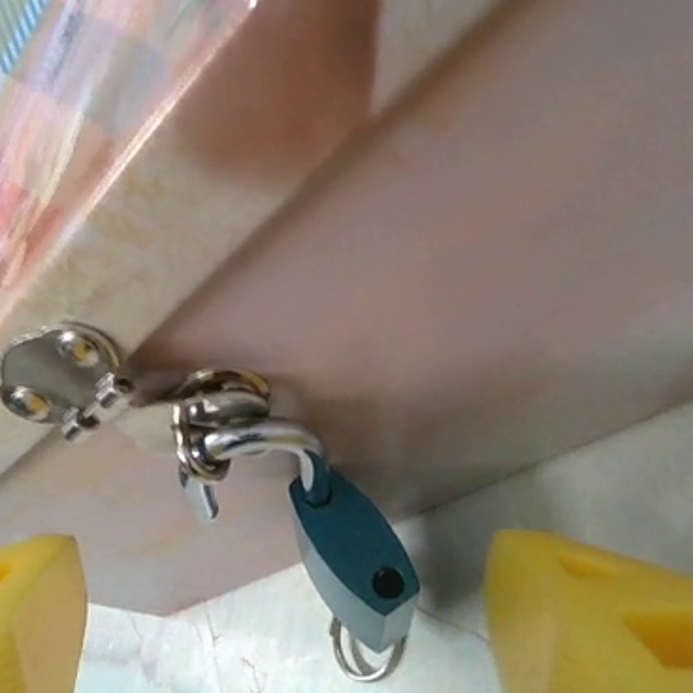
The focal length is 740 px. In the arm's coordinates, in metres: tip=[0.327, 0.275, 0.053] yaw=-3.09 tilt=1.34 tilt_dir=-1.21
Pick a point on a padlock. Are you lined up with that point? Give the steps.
Padlock: at (351, 548)
Where the gripper would land if lowered vertically: (419, 608)
Error right in the picture ≈ -0.008 m
Error up in the picture ≈ 0.009 m
Picture right, in the arm's axes = (cos(yaw), sin(yaw)) = (cos(-3.09), sin(-3.09)) = (-0.999, -0.052)
Picture up, in the arm's axes = (-sin(yaw), cos(yaw)) = (0.052, -0.999)
Move = error right × picture right + error up × picture up = -0.008 × (-0.999, -0.052) + 0.009 × (0.052, -0.999) = (0.008, -0.009) m
New position = tip + move = (0.327, 0.275) + (0.008, -0.009) = (0.335, 0.266) m
Length of the move = √(0.008² + (-0.009)²) = 0.012 m
Lined up (within 0.02 m)? 0.012 < 0.02, so yes
